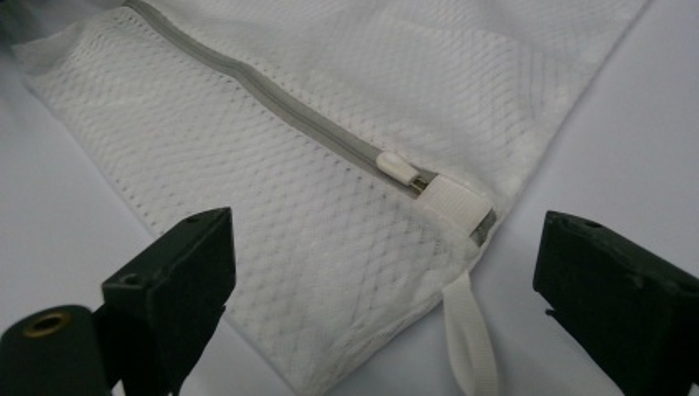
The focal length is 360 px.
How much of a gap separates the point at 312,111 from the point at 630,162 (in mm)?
145

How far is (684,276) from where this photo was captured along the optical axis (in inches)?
2.41

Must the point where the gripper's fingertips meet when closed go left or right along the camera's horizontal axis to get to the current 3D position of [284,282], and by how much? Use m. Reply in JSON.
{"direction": "left", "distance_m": 0.033}

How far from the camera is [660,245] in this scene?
0.129 meters

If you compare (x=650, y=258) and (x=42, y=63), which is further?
(x=42, y=63)

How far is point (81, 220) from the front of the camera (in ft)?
0.521

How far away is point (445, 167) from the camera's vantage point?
6.16 inches

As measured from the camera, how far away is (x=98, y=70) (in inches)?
8.65

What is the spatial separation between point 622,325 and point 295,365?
0.295ft

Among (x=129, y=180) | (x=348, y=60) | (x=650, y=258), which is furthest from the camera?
(x=348, y=60)

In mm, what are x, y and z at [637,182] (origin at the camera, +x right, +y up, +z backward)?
(118, 6, -146)

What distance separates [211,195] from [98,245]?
5.0 cm

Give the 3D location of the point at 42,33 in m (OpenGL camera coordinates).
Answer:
(-0.222, 0.119, -0.258)

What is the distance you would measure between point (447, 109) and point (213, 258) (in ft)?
0.451

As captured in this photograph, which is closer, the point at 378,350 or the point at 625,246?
the point at 625,246

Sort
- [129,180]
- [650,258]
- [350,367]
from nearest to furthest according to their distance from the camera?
[650,258] < [350,367] < [129,180]

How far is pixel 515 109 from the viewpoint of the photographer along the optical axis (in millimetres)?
173

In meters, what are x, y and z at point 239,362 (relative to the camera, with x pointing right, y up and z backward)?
(-0.036, -0.055, -0.119)

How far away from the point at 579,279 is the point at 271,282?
9.8 centimetres

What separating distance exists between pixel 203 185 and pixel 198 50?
10.4cm

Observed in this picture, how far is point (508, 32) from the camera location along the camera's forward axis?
208mm

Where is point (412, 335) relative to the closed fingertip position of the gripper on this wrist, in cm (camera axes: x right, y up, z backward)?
(1.2, -3.9, -0.6)

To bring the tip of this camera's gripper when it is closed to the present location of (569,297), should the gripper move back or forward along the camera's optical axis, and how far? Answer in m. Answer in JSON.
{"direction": "back", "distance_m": 0.032}

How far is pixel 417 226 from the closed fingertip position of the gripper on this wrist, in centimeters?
3.5

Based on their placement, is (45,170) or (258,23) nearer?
(45,170)

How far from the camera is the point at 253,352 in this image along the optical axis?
0.395 feet

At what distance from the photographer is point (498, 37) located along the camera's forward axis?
206mm
